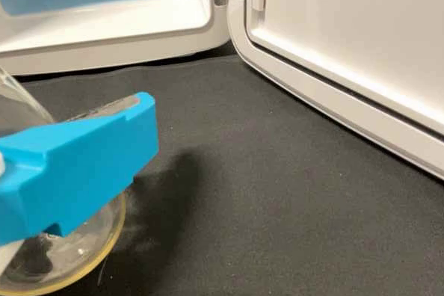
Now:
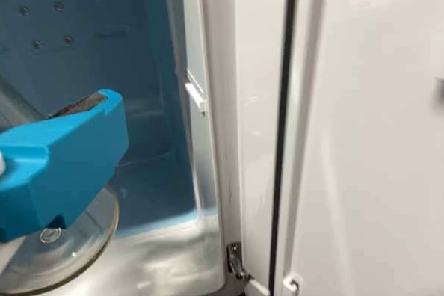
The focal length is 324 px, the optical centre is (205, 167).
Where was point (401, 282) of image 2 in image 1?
out of view
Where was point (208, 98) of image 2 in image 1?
out of view
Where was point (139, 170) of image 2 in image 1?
out of view
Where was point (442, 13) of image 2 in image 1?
out of view
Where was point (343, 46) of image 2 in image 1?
out of view
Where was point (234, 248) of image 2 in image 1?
out of view
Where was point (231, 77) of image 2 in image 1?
out of view
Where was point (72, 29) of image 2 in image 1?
out of view
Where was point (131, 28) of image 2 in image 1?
out of view
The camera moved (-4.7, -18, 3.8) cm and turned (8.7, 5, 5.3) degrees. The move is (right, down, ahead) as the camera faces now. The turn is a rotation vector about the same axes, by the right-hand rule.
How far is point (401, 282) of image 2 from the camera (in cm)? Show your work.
In image 1: out of view, so can't triangulate
Estimated depth: about 14.0 cm
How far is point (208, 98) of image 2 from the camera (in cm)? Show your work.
In image 1: out of view, so can't triangulate
Estimated depth: about 17.8 cm
